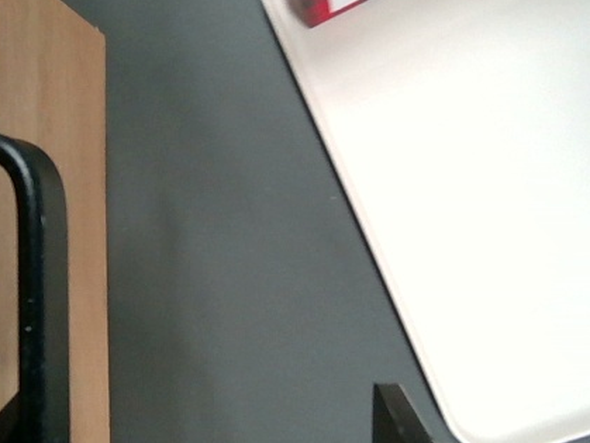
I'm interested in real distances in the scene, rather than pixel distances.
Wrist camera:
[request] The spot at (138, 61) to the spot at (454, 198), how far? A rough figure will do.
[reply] 25 centimetres
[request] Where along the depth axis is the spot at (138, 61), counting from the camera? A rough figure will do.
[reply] 40 centimetres
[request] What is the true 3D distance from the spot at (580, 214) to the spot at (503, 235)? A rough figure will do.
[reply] 5 centimetres
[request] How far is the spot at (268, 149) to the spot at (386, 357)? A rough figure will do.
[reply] 17 centimetres
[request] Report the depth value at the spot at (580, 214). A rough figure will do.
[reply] 37 centimetres
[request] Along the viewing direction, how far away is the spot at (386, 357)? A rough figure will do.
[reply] 39 centimetres
